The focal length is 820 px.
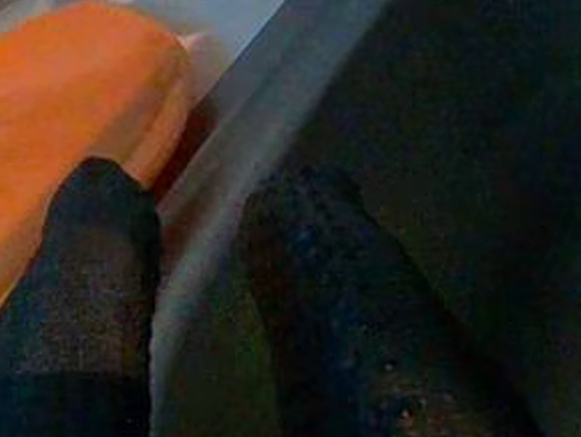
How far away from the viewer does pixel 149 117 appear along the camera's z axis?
0.721 feet

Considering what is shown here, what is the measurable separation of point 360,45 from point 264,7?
0.057m

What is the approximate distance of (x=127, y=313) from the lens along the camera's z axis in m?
0.076

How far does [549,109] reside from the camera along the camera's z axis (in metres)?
0.314

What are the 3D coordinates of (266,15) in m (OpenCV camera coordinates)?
(-0.008, -0.071, 0.279)

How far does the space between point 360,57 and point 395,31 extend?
0.82 inches

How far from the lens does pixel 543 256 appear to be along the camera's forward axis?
31.8 centimetres

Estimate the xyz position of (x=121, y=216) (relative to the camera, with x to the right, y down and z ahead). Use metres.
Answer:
(-0.019, 0.000, 0.090)

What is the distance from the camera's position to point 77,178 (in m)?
0.103

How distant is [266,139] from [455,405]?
15.2 centimetres

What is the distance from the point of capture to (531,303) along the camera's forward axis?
311mm

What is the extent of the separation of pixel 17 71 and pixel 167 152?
0.398 ft

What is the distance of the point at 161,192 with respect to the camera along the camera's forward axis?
0.679 feet

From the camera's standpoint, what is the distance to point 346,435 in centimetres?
6.8

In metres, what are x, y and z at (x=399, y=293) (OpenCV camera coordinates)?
(0.009, 0.007, 0.077)

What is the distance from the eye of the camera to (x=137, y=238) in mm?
89
